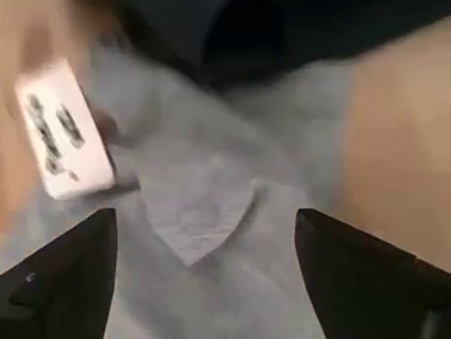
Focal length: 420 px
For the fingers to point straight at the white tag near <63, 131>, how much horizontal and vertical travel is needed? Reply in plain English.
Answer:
Needs 5.8 centimeters to the left and 0.4 centimeters up to point at the white tag near <63, 131>.
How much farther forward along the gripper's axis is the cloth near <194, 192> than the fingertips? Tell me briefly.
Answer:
Something like 4.9 centimeters.
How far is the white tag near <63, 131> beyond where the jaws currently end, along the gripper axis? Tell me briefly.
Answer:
7.2 centimeters in the pointing direction.
